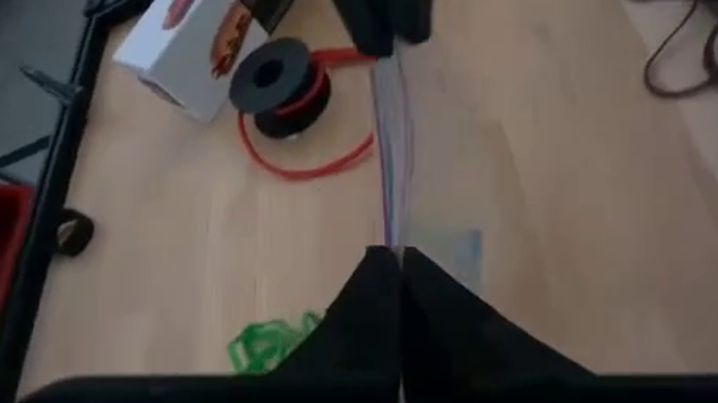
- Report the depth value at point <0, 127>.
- Roughly 214.5 cm from the viewpoint.
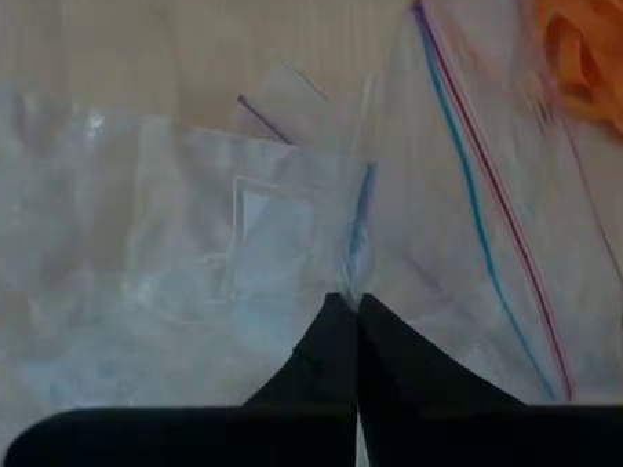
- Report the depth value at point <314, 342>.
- Roughly 7.8 cm from the viewpoint.
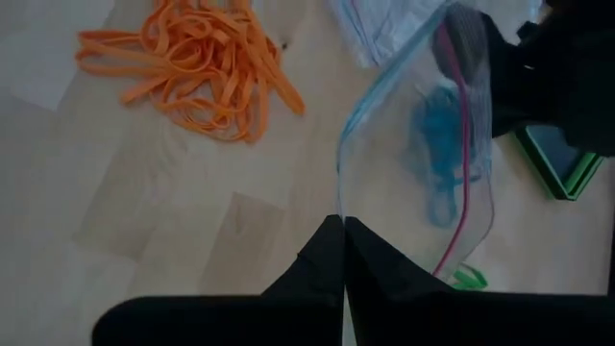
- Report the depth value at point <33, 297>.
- Roughly 19.0 cm from the viewpoint.
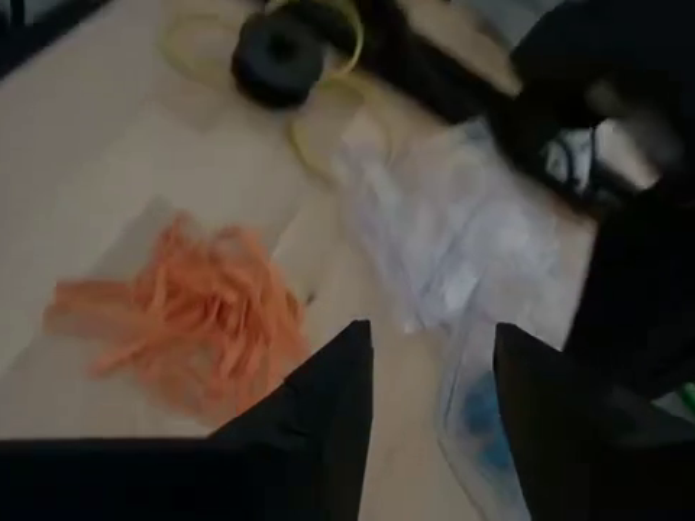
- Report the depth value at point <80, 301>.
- Roughly 27.4 cm from the viewpoint.
